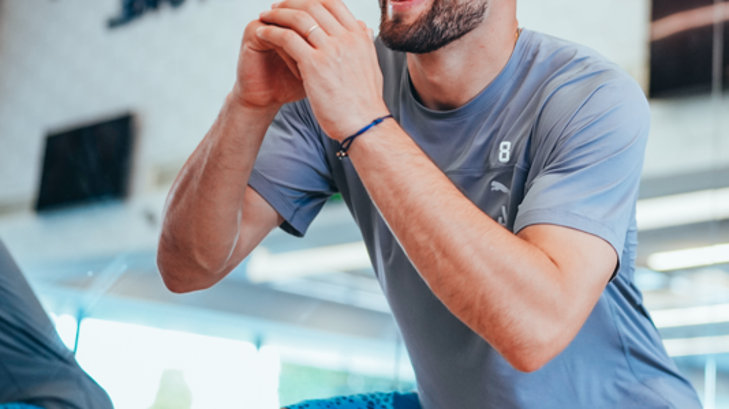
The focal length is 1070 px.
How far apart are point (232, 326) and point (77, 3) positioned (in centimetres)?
55

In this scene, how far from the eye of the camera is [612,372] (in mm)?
1283

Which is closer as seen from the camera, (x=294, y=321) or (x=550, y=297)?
(x=550, y=297)

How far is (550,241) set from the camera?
1065mm

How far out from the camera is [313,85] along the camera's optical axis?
1.08 meters

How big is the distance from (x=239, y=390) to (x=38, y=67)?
563 millimetres

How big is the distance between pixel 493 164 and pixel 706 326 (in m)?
1.74

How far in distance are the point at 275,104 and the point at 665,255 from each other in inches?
68.8

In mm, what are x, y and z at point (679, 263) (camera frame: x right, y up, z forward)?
(822, -156, 2728)

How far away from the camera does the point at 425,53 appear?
1.30 metres

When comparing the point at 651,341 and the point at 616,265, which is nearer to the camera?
the point at 616,265

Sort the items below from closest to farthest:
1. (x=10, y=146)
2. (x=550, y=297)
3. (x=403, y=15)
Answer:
1. (x=550, y=297)
2. (x=403, y=15)
3. (x=10, y=146)

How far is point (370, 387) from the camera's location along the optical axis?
177 cm

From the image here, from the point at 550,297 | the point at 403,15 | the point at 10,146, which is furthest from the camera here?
the point at 10,146

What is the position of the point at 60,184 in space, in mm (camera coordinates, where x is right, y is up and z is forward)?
(-432, 29, 1578)

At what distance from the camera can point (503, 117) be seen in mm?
1288

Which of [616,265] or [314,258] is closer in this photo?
[616,265]

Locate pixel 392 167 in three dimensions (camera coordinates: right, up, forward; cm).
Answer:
(3, 4, 105)

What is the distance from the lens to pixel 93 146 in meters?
1.64

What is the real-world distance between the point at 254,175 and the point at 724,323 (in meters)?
1.93

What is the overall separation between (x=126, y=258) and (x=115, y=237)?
1.4 inches

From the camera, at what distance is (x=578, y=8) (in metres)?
2.13

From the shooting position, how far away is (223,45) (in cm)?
171
